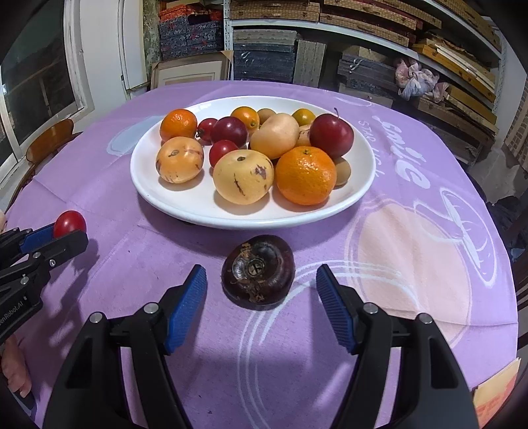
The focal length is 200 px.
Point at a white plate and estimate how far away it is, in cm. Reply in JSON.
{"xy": [195, 201], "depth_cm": 16.6}
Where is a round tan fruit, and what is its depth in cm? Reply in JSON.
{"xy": [243, 175], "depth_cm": 13.5}
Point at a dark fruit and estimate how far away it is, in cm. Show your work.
Position in the image: (259, 270)
Edges: (221, 272), (294, 272)
Size in pixels = 294 - 221 = 73 px
True size ~ 4.4 cm
Depth = focal length * true size / size in pixels = 200 * 4.4 / 73 = 12.1 cm
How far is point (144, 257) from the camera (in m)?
0.138
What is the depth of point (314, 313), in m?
0.117
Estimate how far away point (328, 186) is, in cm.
14.2
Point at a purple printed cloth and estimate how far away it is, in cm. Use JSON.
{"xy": [420, 245], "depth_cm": 14.9}
